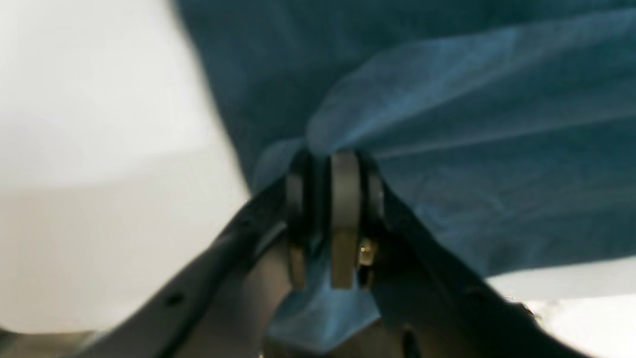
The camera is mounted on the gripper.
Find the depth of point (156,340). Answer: 52 mm
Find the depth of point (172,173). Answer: 180 mm
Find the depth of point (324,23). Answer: 124 mm
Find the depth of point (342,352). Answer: 530 mm
